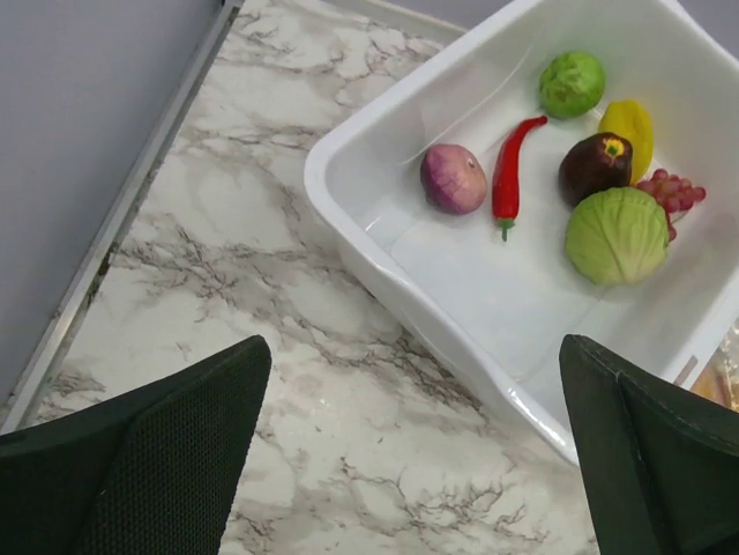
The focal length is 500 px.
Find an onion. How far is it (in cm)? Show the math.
Location: (453, 176)
Edges: (454, 145), (454, 213)
Apparent span = 213 - 145 = 68 px
Real span ≈ 6.5 cm
Depth = focal length * real span / apparent span = 500 * 6.5 / 68 = 47.8 cm
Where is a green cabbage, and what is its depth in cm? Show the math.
Location: (616, 242)
Edges: (566, 236), (667, 236)
Apparent span = 667 - 566 = 101 px
Real span ≈ 9.4 cm
Depth = focal length * real span / apparent span = 500 * 9.4 / 101 = 46.5 cm
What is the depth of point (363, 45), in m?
0.58
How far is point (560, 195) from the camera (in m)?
0.56
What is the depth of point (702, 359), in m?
0.37
